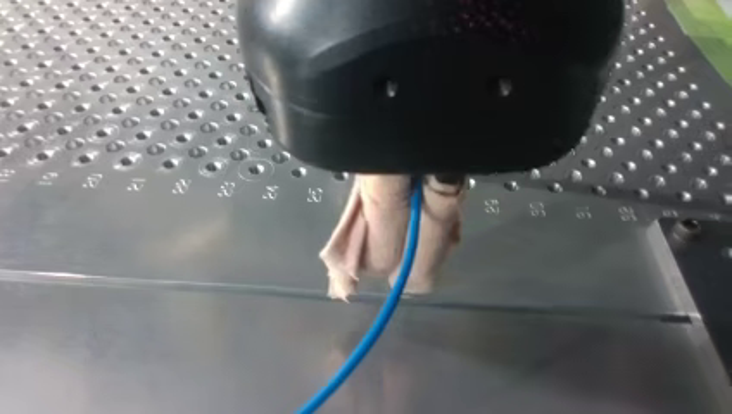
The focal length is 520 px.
Prompt: Need the farther of the surface at <130, 240> and the surface at <686, 181> from the camera.
Response: The surface at <686, 181>.

Prompt: Need the farther of the surface at <491, 382> and the surface at <698, 81> from the camera.
Response: The surface at <698, 81>.

Prompt: Need the farther of the surface at <104, 164> and the surface at <503, 371> from the camera.
Response: The surface at <104, 164>.

